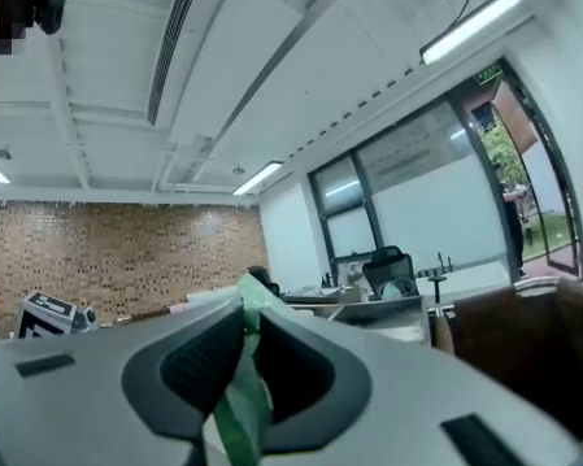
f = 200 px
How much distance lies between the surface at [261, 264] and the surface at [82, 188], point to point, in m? 3.879
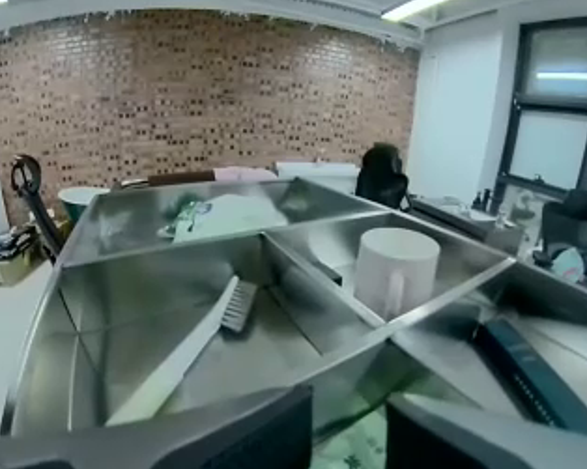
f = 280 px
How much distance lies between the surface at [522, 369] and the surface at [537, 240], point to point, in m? 3.000
